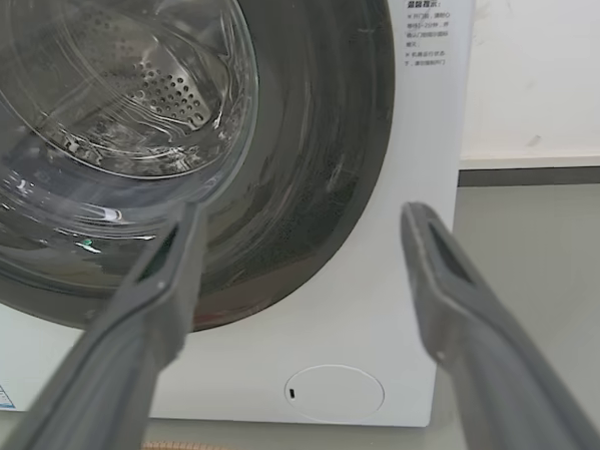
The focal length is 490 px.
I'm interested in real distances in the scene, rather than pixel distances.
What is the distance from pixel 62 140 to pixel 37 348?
0.28 meters

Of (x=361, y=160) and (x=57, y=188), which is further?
(x=57, y=188)

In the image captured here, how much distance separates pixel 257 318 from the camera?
53.3cm

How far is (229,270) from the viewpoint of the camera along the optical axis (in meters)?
0.45

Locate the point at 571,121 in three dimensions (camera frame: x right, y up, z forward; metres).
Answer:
(0.553, 0.211, 1.002)

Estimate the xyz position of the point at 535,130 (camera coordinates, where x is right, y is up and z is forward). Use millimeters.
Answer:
(488, 196, 1022)

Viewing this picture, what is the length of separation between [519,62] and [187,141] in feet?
2.47

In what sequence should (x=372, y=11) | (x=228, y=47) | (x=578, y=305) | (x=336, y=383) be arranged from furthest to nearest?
1. (x=578, y=305)
2. (x=336, y=383)
3. (x=228, y=47)
4. (x=372, y=11)

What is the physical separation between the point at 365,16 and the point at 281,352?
0.38 metres

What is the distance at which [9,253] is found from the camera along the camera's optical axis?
1.557ft

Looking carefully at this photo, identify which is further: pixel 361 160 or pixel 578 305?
pixel 578 305

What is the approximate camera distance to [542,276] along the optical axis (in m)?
0.85

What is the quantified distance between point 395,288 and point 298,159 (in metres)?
0.18

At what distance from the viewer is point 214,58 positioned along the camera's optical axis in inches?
16.44

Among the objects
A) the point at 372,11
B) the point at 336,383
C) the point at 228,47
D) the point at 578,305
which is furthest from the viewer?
the point at 578,305

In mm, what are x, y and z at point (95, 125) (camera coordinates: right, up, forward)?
(-200, 97, 474)

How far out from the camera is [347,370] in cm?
57.0

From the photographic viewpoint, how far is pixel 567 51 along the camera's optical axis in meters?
0.92

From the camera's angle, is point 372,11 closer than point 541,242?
Yes

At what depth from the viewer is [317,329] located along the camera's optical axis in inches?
21.07

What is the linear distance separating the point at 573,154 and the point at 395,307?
75.4 cm

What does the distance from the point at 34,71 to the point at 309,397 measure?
1.512 ft

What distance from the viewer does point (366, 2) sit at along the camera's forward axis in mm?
299
